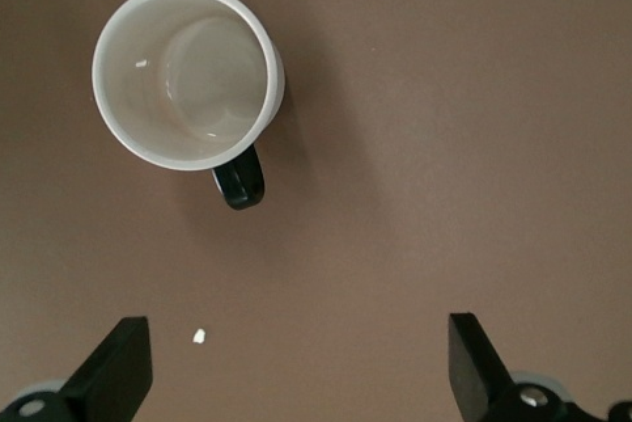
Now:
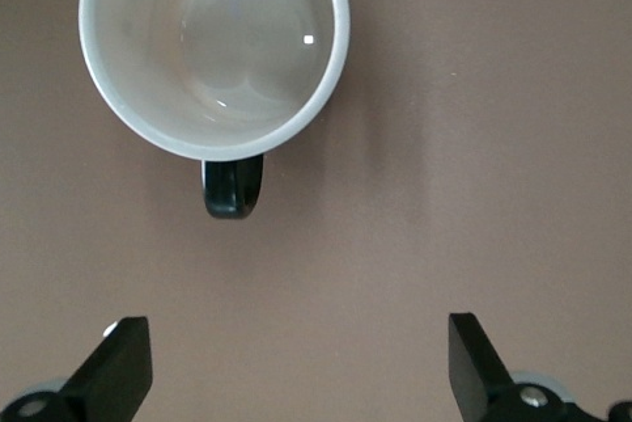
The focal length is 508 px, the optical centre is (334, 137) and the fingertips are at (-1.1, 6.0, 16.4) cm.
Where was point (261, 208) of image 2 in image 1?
[271, 197]
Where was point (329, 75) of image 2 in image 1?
[271, 81]
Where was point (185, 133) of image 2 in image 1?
[192, 156]
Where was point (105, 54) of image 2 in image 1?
[122, 123]
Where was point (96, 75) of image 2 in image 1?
[122, 138]
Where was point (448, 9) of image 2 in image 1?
[350, 5]
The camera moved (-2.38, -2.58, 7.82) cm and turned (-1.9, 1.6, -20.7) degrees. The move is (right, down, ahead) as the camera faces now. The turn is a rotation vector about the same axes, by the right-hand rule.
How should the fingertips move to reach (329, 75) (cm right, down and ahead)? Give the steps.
Same point in image 1: (271, 81)
Lens distortion: small
With the camera's turn undone = (271, 81) rotated by (1.9, -1.6, 20.7) degrees = (284, 43)
Disparity in x = 284 - 329 = -45 px
Pixels from centre = 284 - 334 = -50 px
Depth = (focal length * move right - pixels from centre * move ahead) / disparity = (508 * (-2.38) - (-50) * 7.82) / (-45) = (-1209.04 - (-391)) / (-45) = -818.04 / (-45) = 18.2 cm
Right of the camera = (x - centre x) * depth / focal length = (329 - 334) * 18.2 / 508 = -0.2 cm
Down from the camera = (y - centre y) * depth / focal length = (75 - 137) * 18.2 / 508 = -2.2 cm
Offset = (right, down, depth) - fingertips = (-0.2, -2.2, 18.2) - (-1.1, 6.0, 16.4) = (0.9, -8.2, 1.8) cm
Between the fingers? no
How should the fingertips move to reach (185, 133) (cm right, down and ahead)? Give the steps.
Same point in image 1: (192, 156)
Lens distortion: small
With the camera's turn undone = (192, 156) rotated by (1.9, -1.6, 20.7) degrees = (182, 85)
Disparity in y = 85 - 133 = -48 px
Pixels from centre = 85 - 137 = -52 px
Depth = (focal length * move down - pixels from centre * move ahead) / disparity = (508 * (-2.58) - (-52) * 7.82) / (-48) = (-1310.64 - (-406.64)) / (-48) = -904 / (-48) = 18.8 cm
Right of the camera = (x - centre x) * depth / focal length = (185 - 334) * 18.8 / 508 = -5.5 cm
Down from the camera = (y - centre y) * depth / focal length = (133 - 137) * 18.8 / 508 = -0.1 cm
Offset = (right, down, depth) - fingertips = (-5.5, -0.1, 18.8) - (-1.1, 6.0, 16.4) = (-4.4, -6.1, 2.4) cm
Between the fingers? no
